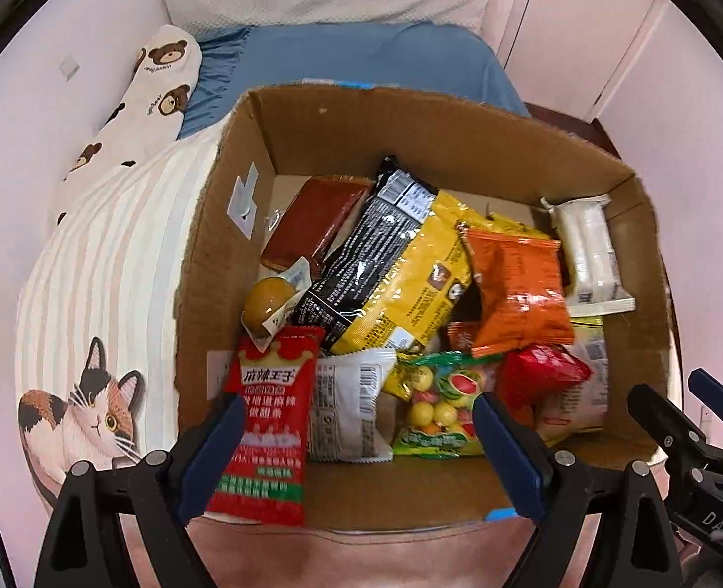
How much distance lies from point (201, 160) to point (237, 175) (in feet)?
0.463

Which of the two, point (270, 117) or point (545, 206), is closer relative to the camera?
point (270, 117)

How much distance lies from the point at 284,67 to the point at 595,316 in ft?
4.339

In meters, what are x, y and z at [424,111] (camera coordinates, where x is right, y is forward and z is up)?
(0.042, 0.178, 0.125)

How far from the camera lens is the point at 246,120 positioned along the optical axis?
0.173 meters

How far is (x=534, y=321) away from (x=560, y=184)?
0.145m

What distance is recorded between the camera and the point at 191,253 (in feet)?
0.454

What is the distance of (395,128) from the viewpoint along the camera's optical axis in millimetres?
197

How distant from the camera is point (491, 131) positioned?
18.5 cm

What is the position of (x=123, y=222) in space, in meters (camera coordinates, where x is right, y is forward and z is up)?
(-0.251, 0.245, 0.083)

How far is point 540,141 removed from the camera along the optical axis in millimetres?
182

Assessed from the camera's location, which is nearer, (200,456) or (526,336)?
(200,456)

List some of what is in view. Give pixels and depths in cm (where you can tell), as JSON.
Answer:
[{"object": "orange bag", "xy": [520, 289], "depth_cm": 18.4}, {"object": "open cardboard box", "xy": [456, 135], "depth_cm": 19.6}, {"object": "fruit-candy bag", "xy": [436, 403], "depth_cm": 19.2}, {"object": "black-and-yellow bag", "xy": [391, 264], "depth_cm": 20.6}, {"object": "red packet", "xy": [270, 418], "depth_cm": 14.5}, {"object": "bear-print pillow", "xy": [158, 81]}]

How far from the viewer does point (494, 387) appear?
190mm

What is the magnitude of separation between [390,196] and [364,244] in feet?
0.136

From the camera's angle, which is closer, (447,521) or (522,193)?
(447,521)

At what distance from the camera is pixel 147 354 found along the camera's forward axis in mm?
213

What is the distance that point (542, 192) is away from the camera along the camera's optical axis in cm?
24.3
